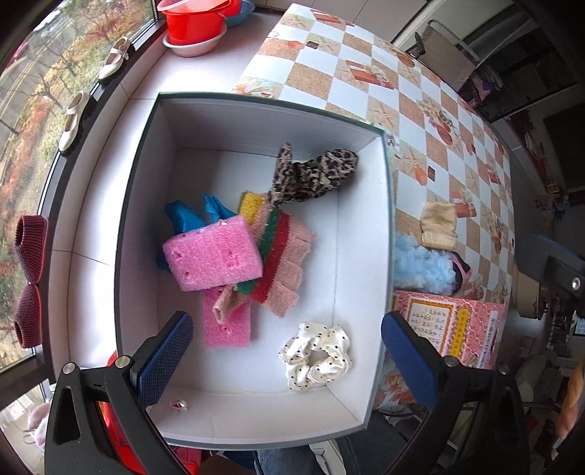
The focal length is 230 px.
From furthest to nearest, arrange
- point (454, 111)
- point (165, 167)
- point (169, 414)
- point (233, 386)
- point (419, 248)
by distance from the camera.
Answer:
point (454, 111) → point (419, 248) → point (233, 386) → point (165, 167) → point (169, 414)

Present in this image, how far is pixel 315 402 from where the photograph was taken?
0.207 m

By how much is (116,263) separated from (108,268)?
771 millimetres

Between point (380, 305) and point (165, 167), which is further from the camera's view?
point (165, 167)

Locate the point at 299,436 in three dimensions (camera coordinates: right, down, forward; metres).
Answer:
(0.011, 0.166, 0.148)

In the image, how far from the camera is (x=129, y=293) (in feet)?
0.440

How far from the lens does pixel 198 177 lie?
22.2cm

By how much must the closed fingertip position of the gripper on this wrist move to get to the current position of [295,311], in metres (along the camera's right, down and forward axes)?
(0.009, 0.032, 0.107)

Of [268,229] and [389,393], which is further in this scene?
[389,393]

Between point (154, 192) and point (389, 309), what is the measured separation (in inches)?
8.91

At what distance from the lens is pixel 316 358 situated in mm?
221

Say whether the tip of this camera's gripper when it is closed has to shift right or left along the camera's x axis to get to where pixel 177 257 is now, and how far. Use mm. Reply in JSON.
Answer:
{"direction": "left", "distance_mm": 83}

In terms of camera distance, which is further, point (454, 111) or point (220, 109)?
point (454, 111)

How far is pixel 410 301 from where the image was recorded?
0.203 metres

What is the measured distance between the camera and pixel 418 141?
308mm

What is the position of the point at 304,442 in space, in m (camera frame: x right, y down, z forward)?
(0.015, 0.170, 0.143)

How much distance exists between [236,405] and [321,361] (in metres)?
0.103

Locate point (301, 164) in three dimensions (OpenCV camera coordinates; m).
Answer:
(0.013, -0.078, 0.196)

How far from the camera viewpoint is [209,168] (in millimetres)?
225

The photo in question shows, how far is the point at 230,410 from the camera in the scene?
0.178m

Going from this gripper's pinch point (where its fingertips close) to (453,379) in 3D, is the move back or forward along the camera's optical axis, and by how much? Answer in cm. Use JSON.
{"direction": "back", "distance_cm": 8.0}

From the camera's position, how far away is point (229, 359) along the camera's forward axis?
0.707 feet

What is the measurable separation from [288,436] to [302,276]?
0.168m

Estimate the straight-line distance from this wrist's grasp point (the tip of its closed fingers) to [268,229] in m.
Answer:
0.078

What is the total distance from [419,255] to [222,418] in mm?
288

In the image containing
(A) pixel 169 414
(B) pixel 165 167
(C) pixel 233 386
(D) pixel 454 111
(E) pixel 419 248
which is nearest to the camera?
(A) pixel 169 414

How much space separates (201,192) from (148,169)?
7.4 cm
